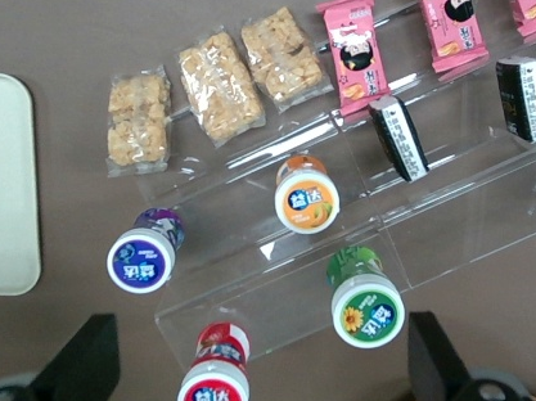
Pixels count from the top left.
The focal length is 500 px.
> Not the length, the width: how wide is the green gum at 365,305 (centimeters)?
roughly 5.3 cm
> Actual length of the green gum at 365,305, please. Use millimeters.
roughly 89 mm
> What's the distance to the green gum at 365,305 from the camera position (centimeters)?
roughly 37.3 cm
